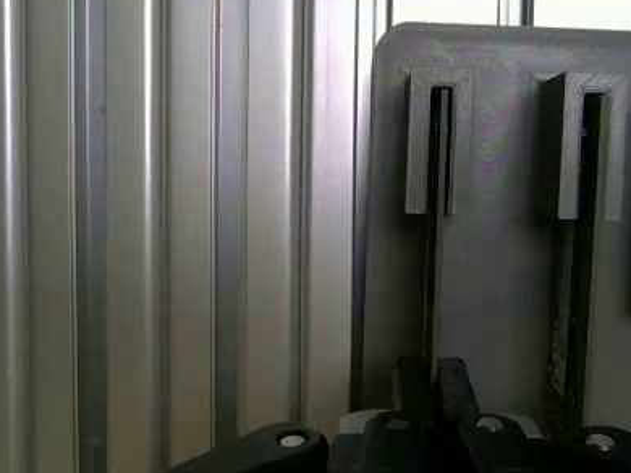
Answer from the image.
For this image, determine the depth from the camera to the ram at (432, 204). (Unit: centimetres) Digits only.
15.3
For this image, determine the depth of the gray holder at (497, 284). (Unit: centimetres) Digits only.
17.1
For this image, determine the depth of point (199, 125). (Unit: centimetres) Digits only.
18.3
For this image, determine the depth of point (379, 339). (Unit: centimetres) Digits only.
18.0
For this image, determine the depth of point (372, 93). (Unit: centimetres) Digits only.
17.3
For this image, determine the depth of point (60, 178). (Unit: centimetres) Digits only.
18.9
